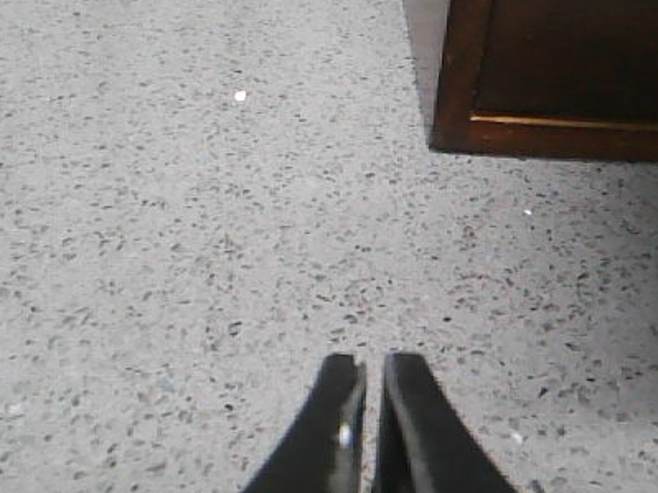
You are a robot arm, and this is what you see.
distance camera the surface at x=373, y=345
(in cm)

approximately 18.9 cm

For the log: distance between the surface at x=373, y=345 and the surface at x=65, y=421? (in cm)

approximately 6.7 cm

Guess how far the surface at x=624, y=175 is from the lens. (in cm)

approximately 24.9 cm

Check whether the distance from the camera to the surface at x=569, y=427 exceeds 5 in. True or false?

true

